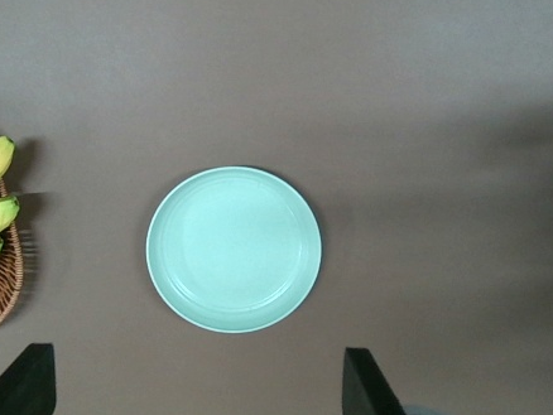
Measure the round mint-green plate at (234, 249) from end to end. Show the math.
Real size ≈ 19.9 cm
Endpoints: (147, 249), (321, 249)
Size in the image = 321 − 147 = 174 px
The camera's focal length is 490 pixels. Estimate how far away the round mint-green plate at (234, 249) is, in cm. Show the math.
Depth = focal length × real size ÷ size in the image = 490 × 19.9 ÷ 174 = 56.0 cm
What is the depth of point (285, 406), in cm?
62.3
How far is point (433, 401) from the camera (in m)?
0.621
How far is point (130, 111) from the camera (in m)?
0.548
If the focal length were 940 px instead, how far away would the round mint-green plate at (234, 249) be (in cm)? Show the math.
Depth = focal length × real size ÷ size in the image = 940 × 19.9 ÷ 174 = 107.5 cm
